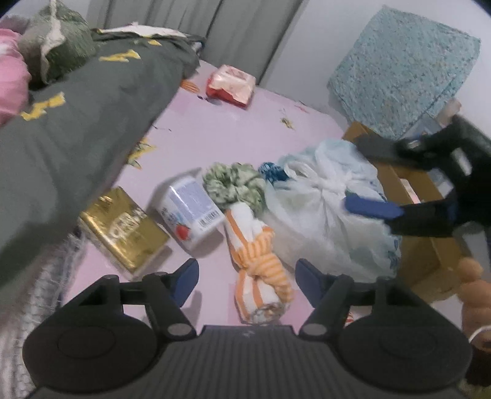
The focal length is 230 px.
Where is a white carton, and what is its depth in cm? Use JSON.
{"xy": [191, 211], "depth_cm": 20.4}
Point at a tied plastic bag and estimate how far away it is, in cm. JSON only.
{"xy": [325, 214], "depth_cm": 25.0}
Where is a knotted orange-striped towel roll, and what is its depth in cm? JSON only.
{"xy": [260, 269], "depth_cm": 21.0}
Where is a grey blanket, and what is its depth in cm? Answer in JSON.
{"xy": [85, 122], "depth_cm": 20.5}
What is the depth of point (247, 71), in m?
2.146
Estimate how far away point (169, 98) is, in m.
0.382
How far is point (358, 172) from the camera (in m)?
0.286
